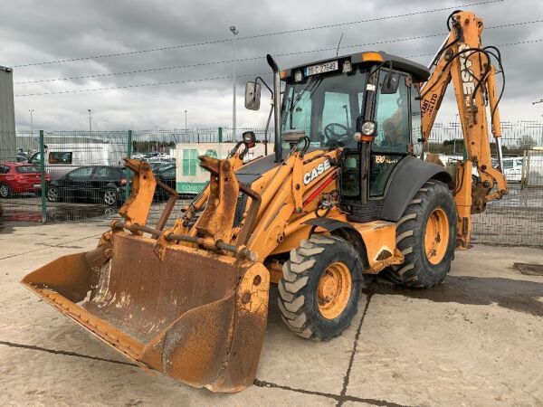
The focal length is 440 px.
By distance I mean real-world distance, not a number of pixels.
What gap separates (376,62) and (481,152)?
3.08 m

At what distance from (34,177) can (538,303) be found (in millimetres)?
17444

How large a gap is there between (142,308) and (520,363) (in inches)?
125

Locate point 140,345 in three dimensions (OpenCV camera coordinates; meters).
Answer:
(-0.95, 1.04, 3.16)

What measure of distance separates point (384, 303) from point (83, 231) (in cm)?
761

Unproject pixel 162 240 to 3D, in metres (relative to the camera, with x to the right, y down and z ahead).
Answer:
(-0.92, 0.31, 3.67)

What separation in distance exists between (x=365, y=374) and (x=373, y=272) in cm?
138

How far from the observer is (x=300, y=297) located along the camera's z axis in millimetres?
3471

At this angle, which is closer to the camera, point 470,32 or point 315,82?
point 315,82

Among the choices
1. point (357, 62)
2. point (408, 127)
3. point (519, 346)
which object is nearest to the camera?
point (519, 346)

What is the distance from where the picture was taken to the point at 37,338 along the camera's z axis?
4.04m

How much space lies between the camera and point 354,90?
474 cm

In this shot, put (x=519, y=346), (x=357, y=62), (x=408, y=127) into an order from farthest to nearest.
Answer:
(x=408, y=127) → (x=357, y=62) → (x=519, y=346)

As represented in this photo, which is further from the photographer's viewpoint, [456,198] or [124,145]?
[124,145]

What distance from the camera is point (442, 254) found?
5.57 meters

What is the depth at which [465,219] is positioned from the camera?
6.19 meters

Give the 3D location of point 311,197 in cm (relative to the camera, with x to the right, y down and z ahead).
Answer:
(40, -6, 432)

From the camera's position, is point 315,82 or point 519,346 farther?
point 315,82

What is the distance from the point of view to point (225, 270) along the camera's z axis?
10.4 ft

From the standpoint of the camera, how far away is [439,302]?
495 cm

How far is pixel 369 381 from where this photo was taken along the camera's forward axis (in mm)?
3256

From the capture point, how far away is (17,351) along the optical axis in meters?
3.79

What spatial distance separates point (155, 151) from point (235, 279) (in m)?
8.62
